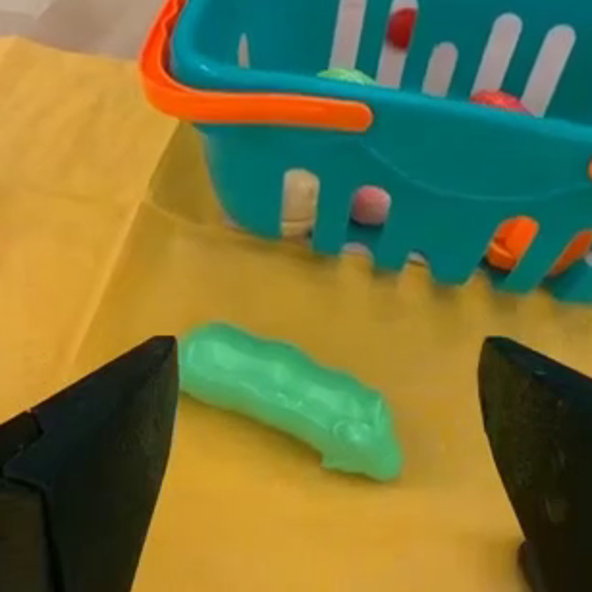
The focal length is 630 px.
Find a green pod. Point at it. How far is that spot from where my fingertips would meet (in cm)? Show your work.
Where the fingertips would meet: pixel (334, 366), depth: about 11.0 cm
Green pod: pixel (290, 398), depth: about 20.6 cm
Ahead = object depth - fingertip depth = 20.6 - 11.0 = 9.6 cm
Right of the fingertips: about -0.5 cm
Down from the fingertips: about 2.7 cm
Straight-line distance = sqrt(ahead^2 + right^2 + down^2) = sqrt(9.6^2 + (-0.5)^2 + 2.7^2) = 10.0 cm
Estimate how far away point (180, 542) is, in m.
0.197
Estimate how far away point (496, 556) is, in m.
0.201
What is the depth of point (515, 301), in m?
0.259
